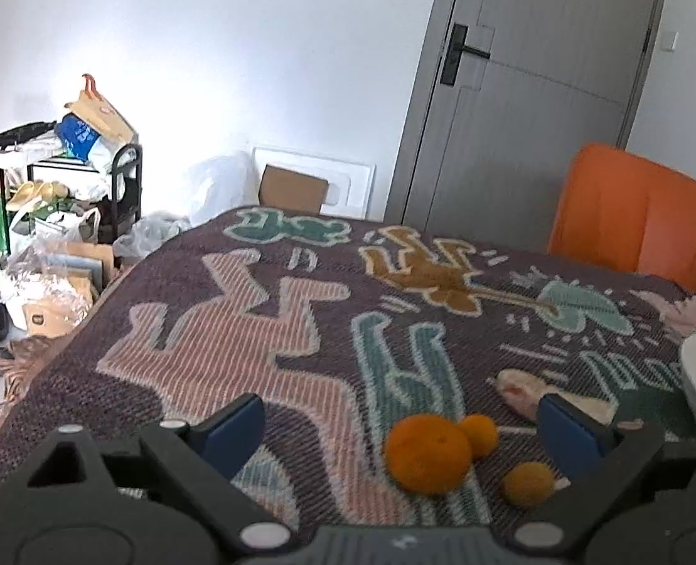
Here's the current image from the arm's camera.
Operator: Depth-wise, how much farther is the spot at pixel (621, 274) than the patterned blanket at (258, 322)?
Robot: 0.22 m
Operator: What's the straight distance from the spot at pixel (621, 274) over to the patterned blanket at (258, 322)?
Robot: 0.48 m
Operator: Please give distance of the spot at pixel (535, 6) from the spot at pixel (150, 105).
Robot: 1.49 m
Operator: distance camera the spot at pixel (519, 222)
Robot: 1.76 m
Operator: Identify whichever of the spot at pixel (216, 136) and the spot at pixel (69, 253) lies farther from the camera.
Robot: the spot at pixel (216, 136)
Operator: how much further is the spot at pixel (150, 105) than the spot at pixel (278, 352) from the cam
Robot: 1.32 m
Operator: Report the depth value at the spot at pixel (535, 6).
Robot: 1.38 m
